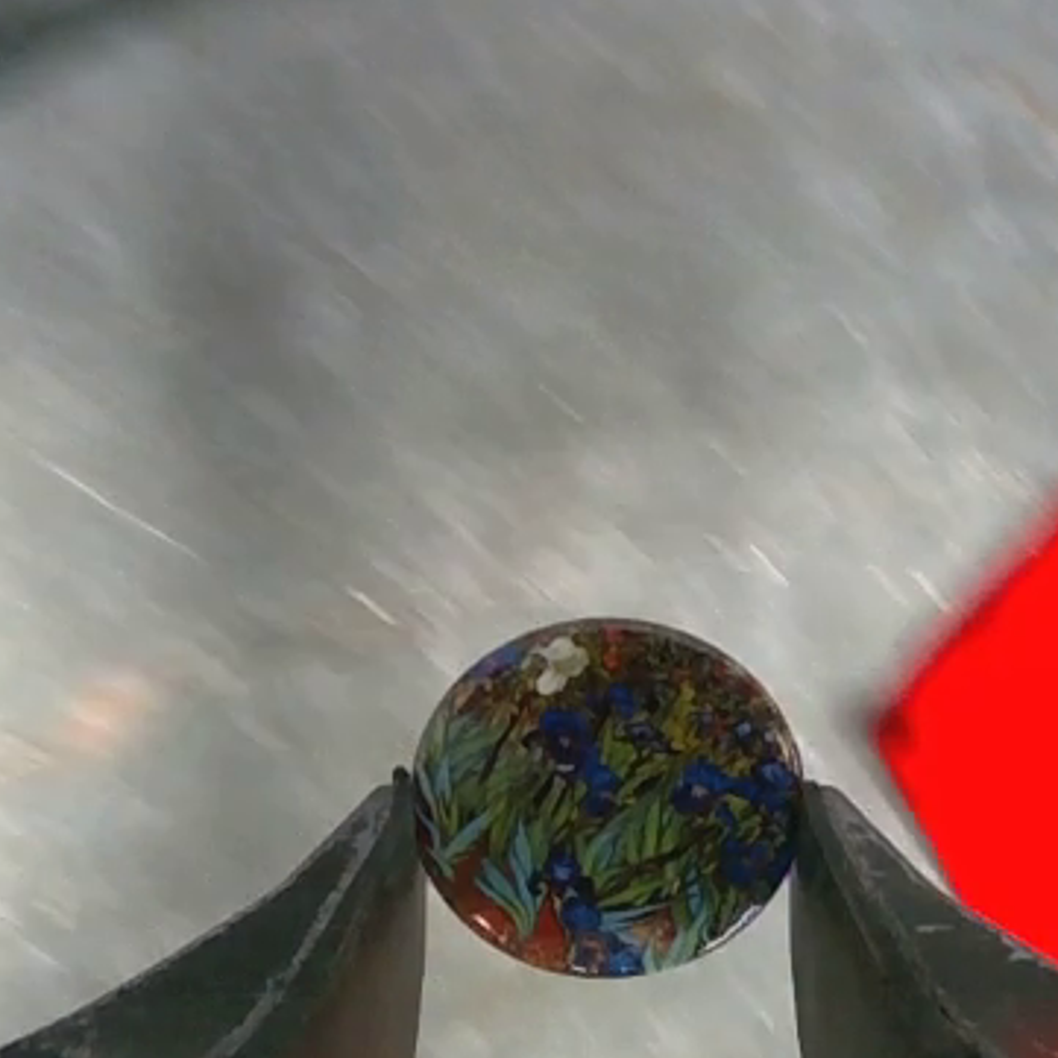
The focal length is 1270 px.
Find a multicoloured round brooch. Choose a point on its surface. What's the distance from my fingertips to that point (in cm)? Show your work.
Where the fingertips would meet: at (613, 811), depth: about 14.9 cm
Multicoloured round brooch: at (605, 772), depth: about 13.5 cm
Ahead = object depth - fingertip depth = 13.5 - 14.9 = -1.4 cm
Right of the fingertips: about -0.1 cm
Down from the fingertips: about -0.6 cm
Straight-line distance = sqrt(ahead^2 + right^2 + down^2) = sqrt((-1.4)^2 + (-0.1)^2 + (-0.6)^2) = 1.5 cm
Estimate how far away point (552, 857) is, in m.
0.135
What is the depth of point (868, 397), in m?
0.256
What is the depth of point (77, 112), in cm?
19.5
